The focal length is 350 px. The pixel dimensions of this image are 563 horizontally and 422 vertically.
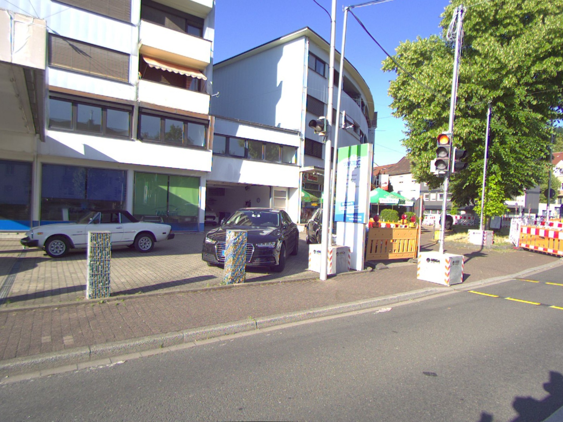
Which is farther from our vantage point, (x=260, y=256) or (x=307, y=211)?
(x=307, y=211)

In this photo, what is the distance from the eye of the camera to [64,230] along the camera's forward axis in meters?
9.01

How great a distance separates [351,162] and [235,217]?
3.58 metres

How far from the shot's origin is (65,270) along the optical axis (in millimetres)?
6999

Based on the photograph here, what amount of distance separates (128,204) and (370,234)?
11455 mm

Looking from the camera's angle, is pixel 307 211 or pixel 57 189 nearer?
pixel 57 189

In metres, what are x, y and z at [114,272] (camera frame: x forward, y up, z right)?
(7.04, -1.23, -3.49)

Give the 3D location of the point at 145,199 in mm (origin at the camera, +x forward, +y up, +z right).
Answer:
(16468, 528, -6610)

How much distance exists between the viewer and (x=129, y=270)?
23.4ft

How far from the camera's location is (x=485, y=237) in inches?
614

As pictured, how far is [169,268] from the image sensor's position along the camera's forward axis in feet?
24.8

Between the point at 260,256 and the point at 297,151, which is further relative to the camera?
the point at 297,151

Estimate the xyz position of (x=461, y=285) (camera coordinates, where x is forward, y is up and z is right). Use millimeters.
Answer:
(7741, -1556, 3890)

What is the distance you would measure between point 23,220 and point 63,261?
304 inches

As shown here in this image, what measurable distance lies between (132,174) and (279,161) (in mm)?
8571

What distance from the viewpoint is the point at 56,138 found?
44.6ft

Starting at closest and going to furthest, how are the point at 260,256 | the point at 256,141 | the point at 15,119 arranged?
the point at 260,256 < the point at 15,119 < the point at 256,141

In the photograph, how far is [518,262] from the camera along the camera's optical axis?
11504mm

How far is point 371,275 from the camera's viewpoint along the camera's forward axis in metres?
8.02

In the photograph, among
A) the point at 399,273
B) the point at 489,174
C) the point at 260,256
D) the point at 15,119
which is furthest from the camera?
the point at 489,174

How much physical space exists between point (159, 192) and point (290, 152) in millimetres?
8780

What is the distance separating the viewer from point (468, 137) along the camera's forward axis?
16.5 meters

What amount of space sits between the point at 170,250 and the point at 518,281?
9074mm
